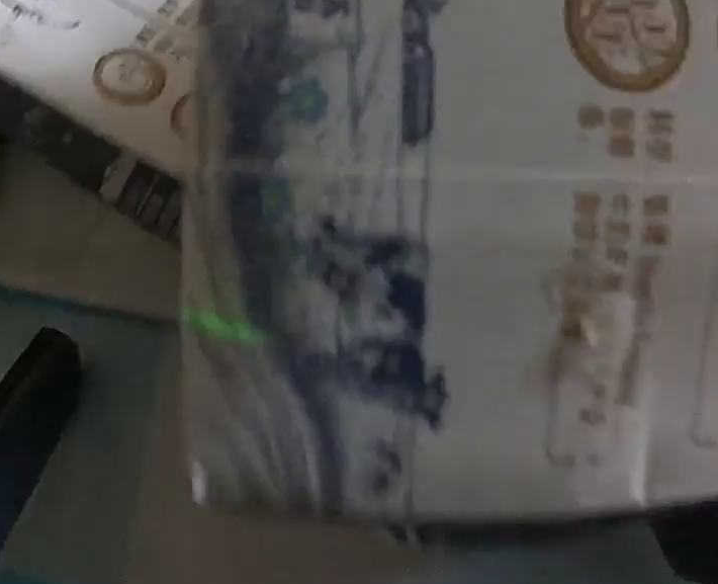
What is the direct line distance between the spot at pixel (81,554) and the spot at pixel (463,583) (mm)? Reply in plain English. approx 74 mm
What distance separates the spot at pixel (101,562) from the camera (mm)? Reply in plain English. Its depth is about 109 mm.
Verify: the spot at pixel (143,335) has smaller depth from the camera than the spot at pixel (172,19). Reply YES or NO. NO
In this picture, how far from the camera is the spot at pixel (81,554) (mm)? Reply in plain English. Estimated at 109 mm.
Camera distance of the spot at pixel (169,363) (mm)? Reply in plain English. It's roughly 126 mm from the lens.
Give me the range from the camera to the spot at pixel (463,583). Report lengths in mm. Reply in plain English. The spot at pixel (463,583) sits about 111 mm away.
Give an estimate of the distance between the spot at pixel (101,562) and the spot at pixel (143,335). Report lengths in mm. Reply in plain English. They're about 50 mm apart.
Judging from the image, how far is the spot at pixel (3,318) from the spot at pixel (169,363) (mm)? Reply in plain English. Looks like 43 mm.
